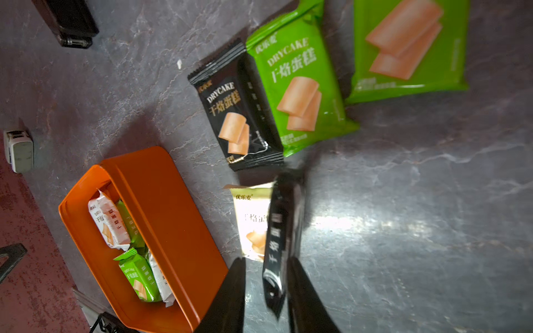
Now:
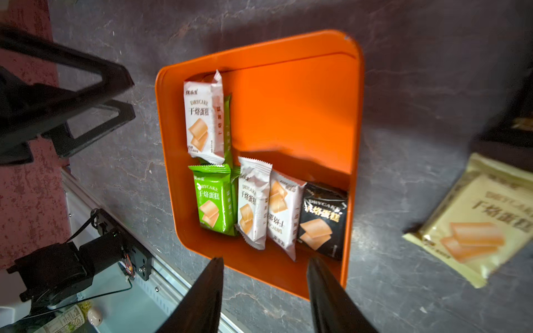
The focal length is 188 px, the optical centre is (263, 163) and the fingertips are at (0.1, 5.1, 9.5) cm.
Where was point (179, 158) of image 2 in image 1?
[105, 255]
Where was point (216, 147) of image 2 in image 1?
[120, 239]
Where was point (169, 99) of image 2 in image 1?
[81, 218]
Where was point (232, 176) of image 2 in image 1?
[141, 254]
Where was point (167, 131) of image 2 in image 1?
[85, 242]
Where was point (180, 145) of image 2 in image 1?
[104, 245]
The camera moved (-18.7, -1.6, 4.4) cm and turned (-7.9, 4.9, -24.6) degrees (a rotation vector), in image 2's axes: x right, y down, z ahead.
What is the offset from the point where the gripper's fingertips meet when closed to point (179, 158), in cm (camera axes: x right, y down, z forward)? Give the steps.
Same point in image 1: (105, 255)
Lens distortion: small
Corrected for the turn = (105, 255) rotated by (7.9, -4.9, 24.6) degrees = (61, 152)
Parallax in x = 61 - 179 = -118 px
Pixels from centre = 61 - 263 = -202 px
Depth = (focal length * move right - pixels from centre * move ahead) / parallax = (188 * (-18.7) - (-202) * 4.4) / (-118) = (-3515.6 - (-888.8)) / (-118) = -2626.8 / (-118) = 22.3 cm
Right of the camera = (x - centre x) * depth / focal length = (179 - 263) * 22.3 / 188 = -10.0 cm
Down from the camera = (y - centre y) * depth / focal length = (158 - 163) * 22.3 / 188 = -0.6 cm
From the fingertips = (right, down, depth) - fingertips = (-10.0, -0.6, 22.3) - (0.1, 5.1, 9.5) = (-10.1, -5.7, 12.8) cm
Between the fingers? no
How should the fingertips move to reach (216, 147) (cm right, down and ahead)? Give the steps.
Same point in image 1: (120, 239)
Lens distortion: small
Corrected for the turn = (120, 239) rotated by (7.9, -4.9, 24.6) degrees = (82, 144)
Parallax in x = 82 - 216 = -134 px
Pixels from centre = 82 - 263 = -181 px
Depth = (focal length * move right - pixels from centre * move ahead) / parallax = (188 * (-18.7) - (-181) * 4.4) / (-134) = (-3515.6 - (-796.4)) / (-134) = -2719.2 / (-134) = 20.3 cm
Right of the camera = (x - centre x) * depth / focal length = (216 - 263) * 20.3 / 188 = -5.1 cm
Down from the camera = (y - centre y) * depth / focal length = (147 - 163) * 20.3 / 188 = -1.7 cm
From the fingertips = (right, down, depth) - fingertips = (-5.1, -1.7, 20.3) - (0.1, 5.1, 9.5) = (-5.2, -6.8, 10.8) cm
Between the fingers? no
